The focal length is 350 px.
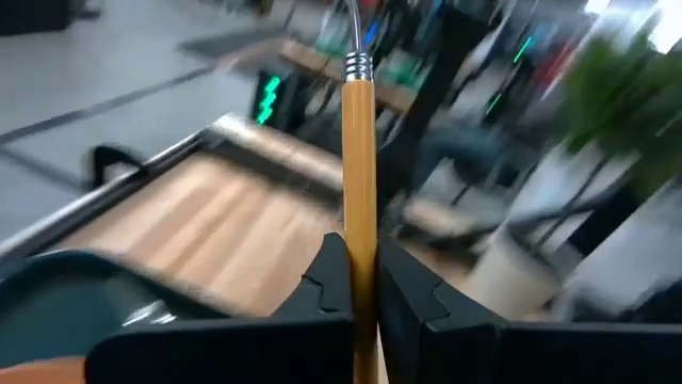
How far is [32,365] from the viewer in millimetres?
301

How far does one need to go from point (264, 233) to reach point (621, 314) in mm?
752

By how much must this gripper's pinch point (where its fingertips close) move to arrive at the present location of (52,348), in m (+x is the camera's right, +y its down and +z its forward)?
(-0.295, 0.131, 0.225)

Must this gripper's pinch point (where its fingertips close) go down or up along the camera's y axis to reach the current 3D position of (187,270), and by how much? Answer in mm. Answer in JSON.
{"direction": "down", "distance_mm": 83}

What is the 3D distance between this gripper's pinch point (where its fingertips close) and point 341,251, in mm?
22

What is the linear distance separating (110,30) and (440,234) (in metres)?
3.75

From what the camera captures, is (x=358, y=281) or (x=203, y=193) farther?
(x=203, y=193)

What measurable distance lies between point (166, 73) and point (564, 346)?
133.64 inches

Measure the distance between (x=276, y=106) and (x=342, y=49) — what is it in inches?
28.78

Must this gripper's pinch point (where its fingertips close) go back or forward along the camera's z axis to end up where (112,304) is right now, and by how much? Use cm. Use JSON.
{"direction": "forward", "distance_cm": 27.9}

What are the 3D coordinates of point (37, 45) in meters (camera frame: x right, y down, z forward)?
(-2.224, -1.088, 2.486)

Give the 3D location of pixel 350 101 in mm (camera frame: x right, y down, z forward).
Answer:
(2, -25, 93)

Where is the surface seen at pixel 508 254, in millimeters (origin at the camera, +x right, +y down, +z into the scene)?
(251, 90, 519)

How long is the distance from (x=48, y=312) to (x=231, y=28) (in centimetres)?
482.9

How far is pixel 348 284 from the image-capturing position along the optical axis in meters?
0.07

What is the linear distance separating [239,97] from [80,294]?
2.85 m

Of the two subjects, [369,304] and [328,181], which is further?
[328,181]

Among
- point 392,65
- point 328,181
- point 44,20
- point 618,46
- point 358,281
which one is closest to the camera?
point 358,281

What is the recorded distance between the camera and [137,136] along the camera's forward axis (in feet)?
6.88

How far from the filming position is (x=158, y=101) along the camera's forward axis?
249.1 cm

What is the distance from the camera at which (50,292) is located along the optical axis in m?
0.38

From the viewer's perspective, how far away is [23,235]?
1.346 feet

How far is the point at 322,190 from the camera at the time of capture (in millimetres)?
712

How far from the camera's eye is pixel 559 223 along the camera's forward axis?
59.6 centimetres

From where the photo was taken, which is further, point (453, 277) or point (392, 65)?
point (392, 65)

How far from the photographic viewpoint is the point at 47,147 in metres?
1.76

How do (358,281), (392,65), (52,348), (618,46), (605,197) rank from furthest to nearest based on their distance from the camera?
(392,65) > (605,197) > (618,46) > (52,348) > (358,281)
